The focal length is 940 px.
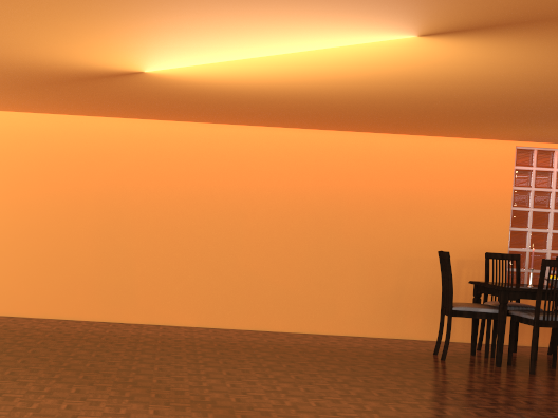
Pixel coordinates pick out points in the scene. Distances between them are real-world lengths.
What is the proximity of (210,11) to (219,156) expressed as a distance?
4530 mm

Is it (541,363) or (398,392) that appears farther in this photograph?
(541,363)

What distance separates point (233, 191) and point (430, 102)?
104 inches

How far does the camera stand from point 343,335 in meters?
8.16

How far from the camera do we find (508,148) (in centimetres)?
833

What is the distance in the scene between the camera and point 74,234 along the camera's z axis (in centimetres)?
791

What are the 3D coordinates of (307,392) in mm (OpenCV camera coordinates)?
(157, 1030, 5265)

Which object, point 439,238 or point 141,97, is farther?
point 439,238

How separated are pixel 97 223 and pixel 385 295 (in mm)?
2551

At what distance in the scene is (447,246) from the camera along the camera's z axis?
826cm

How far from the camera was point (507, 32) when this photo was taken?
12.2 feet

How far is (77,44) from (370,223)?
14.1ft

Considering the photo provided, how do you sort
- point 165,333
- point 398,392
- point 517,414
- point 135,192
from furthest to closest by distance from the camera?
1. point 135,192
2. point 165,333
3. point 398,392
4. point 517,414

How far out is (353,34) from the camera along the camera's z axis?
12.7 feet

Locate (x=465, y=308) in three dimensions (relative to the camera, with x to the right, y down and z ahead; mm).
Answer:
(1356, 736, 7021)

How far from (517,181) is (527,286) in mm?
1487

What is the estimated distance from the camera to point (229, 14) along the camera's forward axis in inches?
141

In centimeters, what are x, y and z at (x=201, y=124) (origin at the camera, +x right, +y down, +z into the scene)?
(-67, -73, 803)

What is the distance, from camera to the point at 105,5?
351cm

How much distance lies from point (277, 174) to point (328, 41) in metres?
4.09

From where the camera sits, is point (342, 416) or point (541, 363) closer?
point (342, 416)

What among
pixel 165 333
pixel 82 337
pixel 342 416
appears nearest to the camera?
pixel 342 416

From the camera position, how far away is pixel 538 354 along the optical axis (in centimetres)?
783
